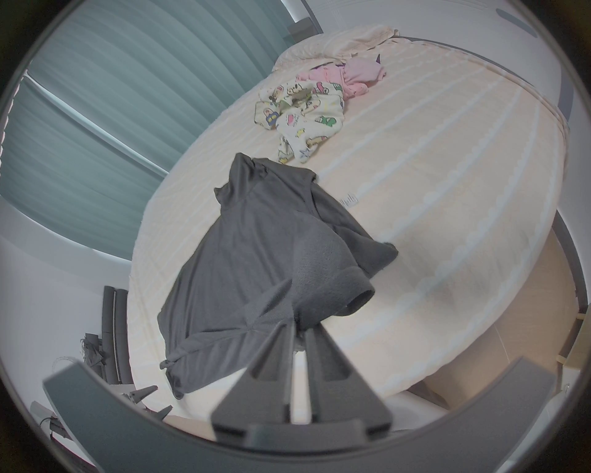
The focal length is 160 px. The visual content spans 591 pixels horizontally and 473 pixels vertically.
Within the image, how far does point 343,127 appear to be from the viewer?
287 mm

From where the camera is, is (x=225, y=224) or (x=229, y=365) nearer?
(x=229, y=365)

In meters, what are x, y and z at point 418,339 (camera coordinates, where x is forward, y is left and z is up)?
(0.129, -0.136, -0.113)

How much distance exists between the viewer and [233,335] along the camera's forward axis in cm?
23.1

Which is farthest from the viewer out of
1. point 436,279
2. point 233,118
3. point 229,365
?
point 233,118

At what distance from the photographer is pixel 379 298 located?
0.545ft

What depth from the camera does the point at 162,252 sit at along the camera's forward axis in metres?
0.504

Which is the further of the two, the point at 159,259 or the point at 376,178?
the point at 159,259

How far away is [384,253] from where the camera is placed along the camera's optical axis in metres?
0.156

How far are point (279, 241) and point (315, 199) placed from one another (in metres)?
0.087

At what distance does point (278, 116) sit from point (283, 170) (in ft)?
0.678

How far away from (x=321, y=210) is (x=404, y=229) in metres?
0.117

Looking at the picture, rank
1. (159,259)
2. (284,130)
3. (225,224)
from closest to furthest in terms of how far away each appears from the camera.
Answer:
(284,130)
(225,224)
(159,259)

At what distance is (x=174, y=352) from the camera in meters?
0.280

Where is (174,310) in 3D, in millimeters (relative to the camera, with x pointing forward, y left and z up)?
(336, 321, -196)

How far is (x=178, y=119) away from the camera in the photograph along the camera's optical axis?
1006 mm

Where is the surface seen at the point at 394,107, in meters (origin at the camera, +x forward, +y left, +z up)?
(0.246, -0.211, 0.274)

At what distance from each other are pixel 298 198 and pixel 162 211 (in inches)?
32.54

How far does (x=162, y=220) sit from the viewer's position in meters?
0.631

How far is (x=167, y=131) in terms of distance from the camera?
102.5 centimetres

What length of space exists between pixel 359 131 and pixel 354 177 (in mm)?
119

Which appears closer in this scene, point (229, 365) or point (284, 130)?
point (229, 365)

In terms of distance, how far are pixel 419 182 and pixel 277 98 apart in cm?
38.7
